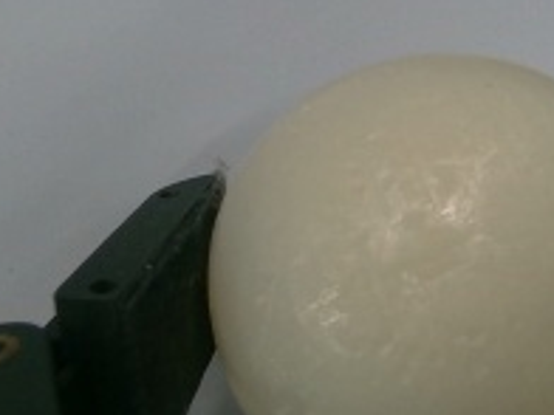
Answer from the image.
From this vantage point, how far off is the spot at pixel column 80, row 40?
Answer:
13.9 cm
What depth does the camera see the spot at pixel column 97, row 193 at?
Answer:
12.5 cm
Do you see a cream ball anywhere? True or false?
Answer:
true
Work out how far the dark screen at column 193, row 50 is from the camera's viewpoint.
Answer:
no dark screen visible
